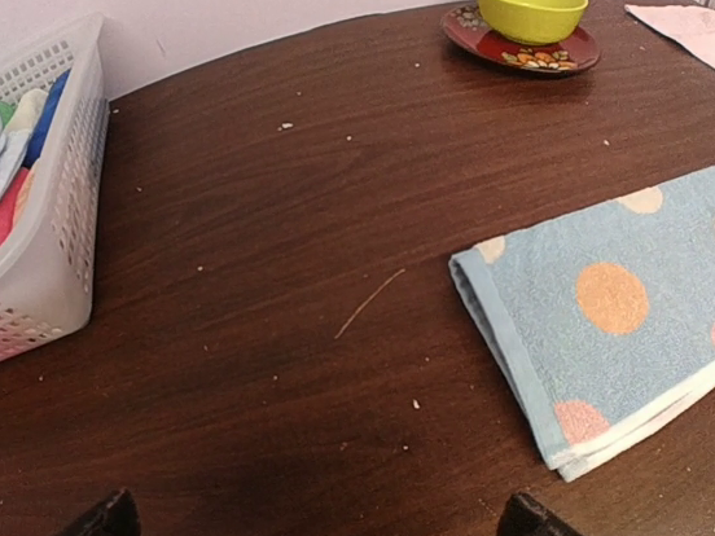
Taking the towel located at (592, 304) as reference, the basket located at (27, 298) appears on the left side in the photo.
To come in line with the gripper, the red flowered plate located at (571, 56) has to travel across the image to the left.
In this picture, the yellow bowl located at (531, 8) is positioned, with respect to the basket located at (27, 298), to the right.
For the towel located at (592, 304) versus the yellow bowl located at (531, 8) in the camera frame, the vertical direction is down.
